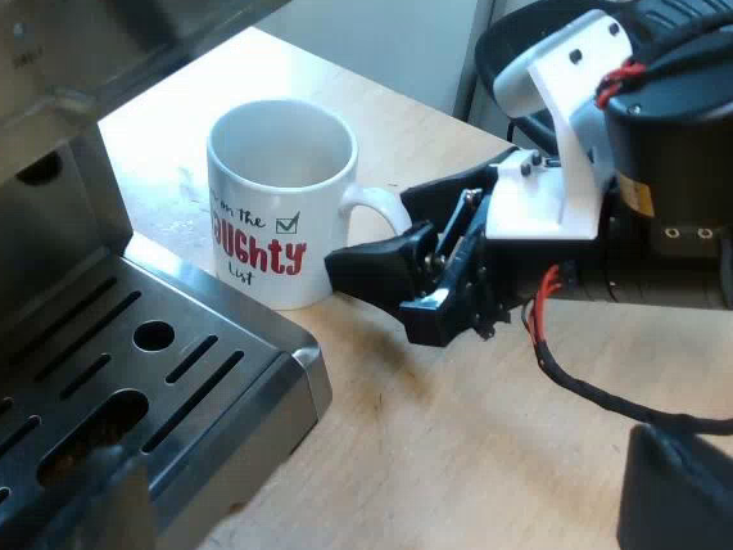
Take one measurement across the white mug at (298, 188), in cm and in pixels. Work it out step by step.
Physical span: about 10.1 cm
Edges: (213, 246), (358, 149)
Span in pixels = sqrt((358 - 213)^2 + (246 - 149)^2) = 174 px
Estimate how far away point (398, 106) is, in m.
0.61
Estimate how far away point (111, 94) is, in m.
0.20
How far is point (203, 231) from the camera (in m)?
0.50
